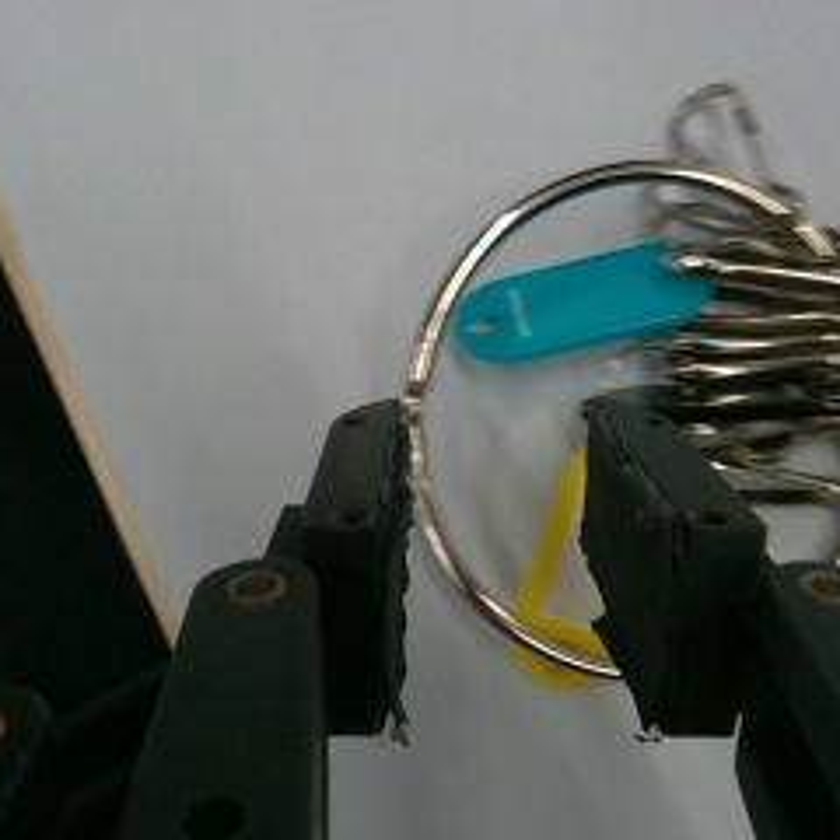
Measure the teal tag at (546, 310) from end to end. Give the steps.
Physical span ≈ 4.6 cm
Edges: (460, 329), (703, 276)
Span in the image = √((703 - 460)² + (329 - 276)²) = 249 px
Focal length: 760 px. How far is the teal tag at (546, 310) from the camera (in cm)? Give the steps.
Distance = focal length · physical span / span in the image = 760 · 4.6 / 249 = 14.0 cm
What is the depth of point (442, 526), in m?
0.15
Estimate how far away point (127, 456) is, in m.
0.16
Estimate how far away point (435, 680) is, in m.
0.14
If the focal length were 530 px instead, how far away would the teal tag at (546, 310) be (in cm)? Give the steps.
Distance = focal length · physical span / span in the image = 530 · 4.6 / 249 = 9.8 cm
